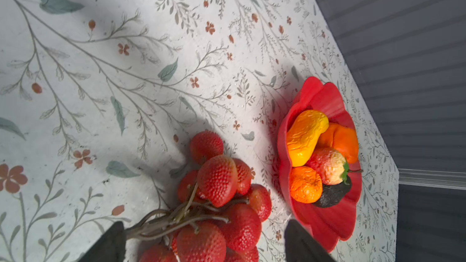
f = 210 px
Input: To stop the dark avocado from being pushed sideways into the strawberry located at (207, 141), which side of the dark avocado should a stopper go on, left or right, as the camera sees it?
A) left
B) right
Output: A
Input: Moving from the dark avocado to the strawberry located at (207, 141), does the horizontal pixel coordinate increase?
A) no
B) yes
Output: A
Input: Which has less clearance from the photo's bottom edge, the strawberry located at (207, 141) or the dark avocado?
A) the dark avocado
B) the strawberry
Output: A
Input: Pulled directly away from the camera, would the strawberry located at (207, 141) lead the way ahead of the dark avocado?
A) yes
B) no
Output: B
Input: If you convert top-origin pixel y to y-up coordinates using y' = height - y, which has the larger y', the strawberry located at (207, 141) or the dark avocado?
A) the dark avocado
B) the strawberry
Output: B
